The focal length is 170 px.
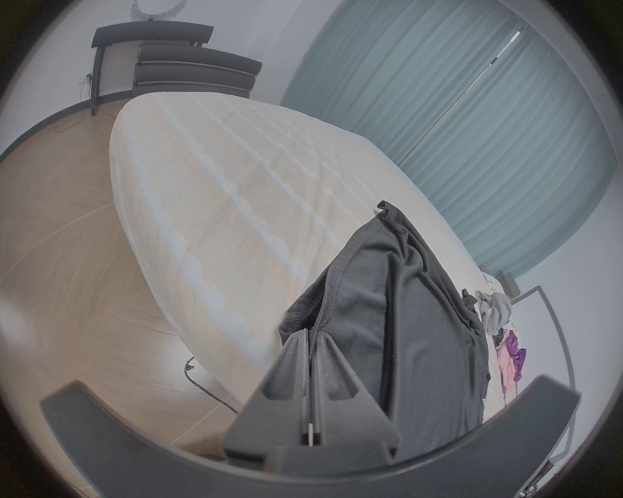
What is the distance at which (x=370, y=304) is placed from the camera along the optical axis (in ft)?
0.539

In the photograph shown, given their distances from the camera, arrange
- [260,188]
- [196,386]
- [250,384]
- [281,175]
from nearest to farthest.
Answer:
[250,384]
[260,188]
[281,175]
[196,386]

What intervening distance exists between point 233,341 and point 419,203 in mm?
871

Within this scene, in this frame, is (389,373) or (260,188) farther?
(260,188)

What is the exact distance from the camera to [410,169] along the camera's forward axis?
1.320m

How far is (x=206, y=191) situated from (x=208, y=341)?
0.142 m

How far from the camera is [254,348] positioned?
0.354 ft

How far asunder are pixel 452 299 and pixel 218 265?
422 millimetres

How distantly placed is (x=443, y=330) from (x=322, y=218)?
28.3 cm

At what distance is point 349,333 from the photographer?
13.1 centimetres

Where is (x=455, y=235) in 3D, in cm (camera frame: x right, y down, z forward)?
(104.5, -9.9, 98.1)

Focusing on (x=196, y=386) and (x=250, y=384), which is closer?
(x=250, y=384)

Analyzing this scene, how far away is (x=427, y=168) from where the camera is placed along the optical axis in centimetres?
122.3

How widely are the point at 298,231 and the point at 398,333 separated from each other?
15.6cm

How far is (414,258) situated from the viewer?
0.863 ft

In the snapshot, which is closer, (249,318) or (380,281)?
(249,318)

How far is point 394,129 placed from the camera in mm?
1233

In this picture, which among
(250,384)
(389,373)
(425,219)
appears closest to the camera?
(250,384)

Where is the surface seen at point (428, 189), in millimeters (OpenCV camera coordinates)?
(1079, -546, 1300)

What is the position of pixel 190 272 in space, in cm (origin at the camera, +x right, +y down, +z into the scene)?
(-9.5, 1.9, 11.4)

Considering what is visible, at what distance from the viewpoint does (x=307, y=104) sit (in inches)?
61.28

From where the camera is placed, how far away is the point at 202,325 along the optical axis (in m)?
0.108

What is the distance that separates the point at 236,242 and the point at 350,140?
0.807 meters
